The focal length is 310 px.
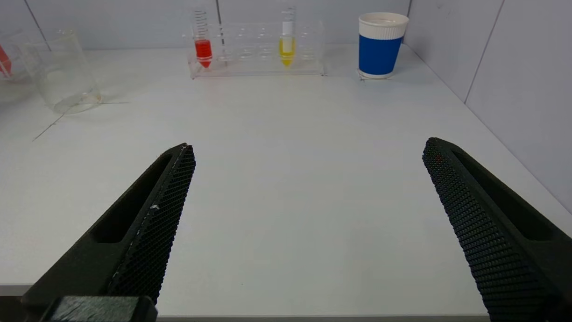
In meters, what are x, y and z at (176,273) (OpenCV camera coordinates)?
(-0.087, 0.088, 0.238)

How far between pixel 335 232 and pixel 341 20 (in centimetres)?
53.0

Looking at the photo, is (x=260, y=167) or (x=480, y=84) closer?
(x=260, y=167)

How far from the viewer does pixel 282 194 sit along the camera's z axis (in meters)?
0.30

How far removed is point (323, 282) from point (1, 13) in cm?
84.3

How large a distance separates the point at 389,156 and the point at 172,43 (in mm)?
558

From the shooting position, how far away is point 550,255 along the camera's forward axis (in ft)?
0.23

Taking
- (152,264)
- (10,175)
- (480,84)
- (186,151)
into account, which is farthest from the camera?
(480,84)

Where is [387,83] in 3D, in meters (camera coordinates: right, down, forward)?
(0.168, -0.128, 0.504)

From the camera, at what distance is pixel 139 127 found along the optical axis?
413 millimetres

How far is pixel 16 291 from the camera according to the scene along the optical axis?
0.766 feet

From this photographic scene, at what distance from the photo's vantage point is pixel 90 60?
0.63 meters

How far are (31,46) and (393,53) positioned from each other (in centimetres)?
50.8

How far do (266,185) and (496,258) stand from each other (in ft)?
0.81

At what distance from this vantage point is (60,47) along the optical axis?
0.40 metres

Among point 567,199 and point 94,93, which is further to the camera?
point 94,93

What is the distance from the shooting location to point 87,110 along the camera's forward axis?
45.5 cm

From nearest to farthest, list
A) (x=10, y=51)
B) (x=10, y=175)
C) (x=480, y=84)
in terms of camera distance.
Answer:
(x=10, y=175) → (x=480, y=84) → (x=10, y=51)

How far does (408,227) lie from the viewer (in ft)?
0.88

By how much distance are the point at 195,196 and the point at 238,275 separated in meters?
0.10

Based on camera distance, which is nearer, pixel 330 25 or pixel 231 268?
pixel 231 268

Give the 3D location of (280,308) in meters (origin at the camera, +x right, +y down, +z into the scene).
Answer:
(-0.004, 0.105, 0.214)

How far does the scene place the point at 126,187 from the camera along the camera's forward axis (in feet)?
1.05
